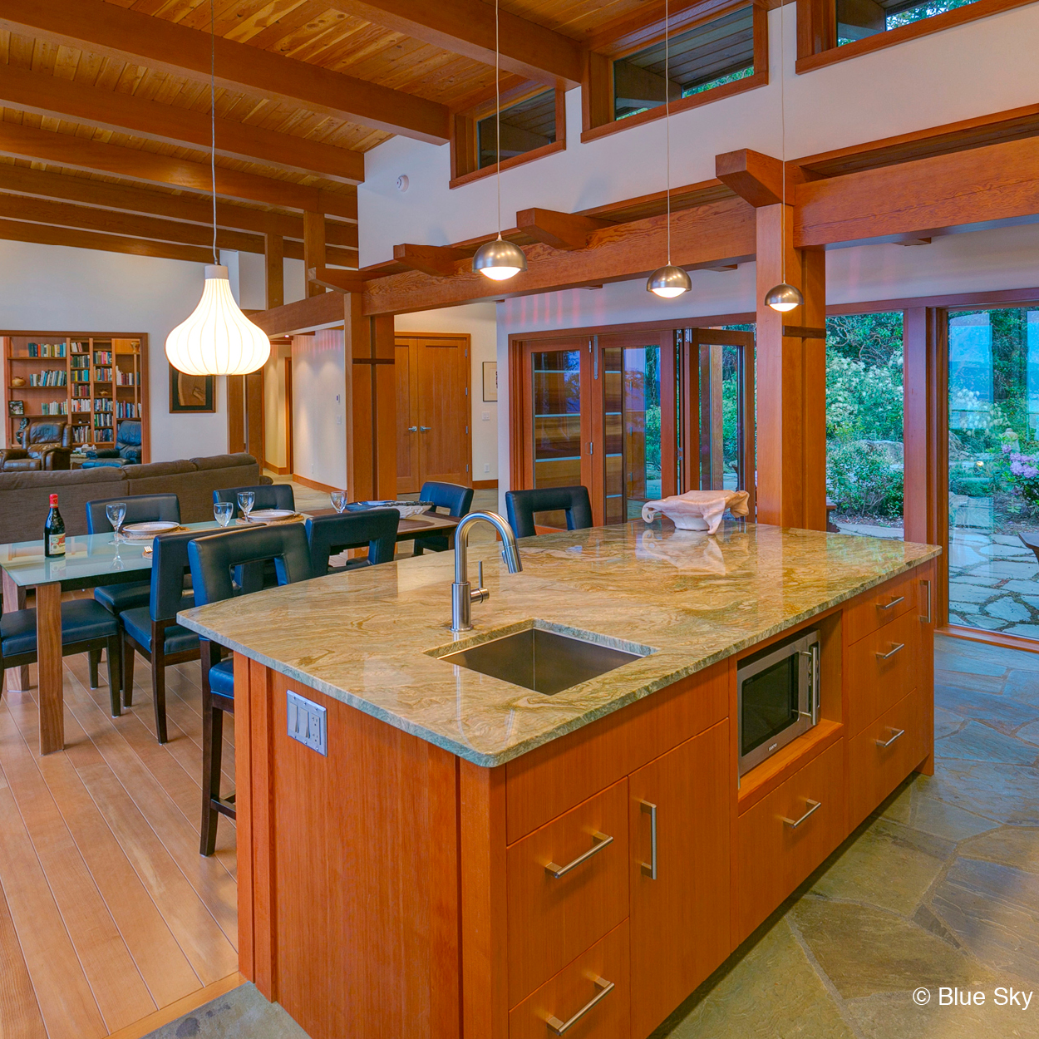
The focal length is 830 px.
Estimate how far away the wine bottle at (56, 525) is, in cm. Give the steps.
Edges: (54, 493), (54, 557)
Physical size ≈ 27.9 cm
Size in the image = 557 − 493 = 64 px
Distance = focal length × physical size / size in the image = 830 × 27.9 / 64 = 361.8 cm
